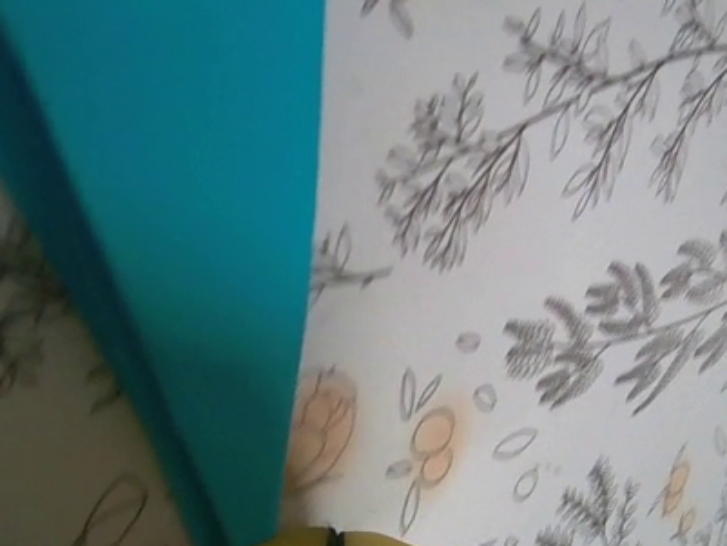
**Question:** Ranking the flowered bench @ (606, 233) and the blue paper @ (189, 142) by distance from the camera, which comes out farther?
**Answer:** flowered bench

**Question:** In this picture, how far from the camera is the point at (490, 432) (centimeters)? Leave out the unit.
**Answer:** 12

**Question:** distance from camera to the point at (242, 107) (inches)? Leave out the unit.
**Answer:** 3

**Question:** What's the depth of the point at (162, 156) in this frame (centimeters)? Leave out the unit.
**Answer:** 7

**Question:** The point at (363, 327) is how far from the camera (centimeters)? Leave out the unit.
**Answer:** 9

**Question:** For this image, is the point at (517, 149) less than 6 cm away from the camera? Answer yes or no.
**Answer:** No

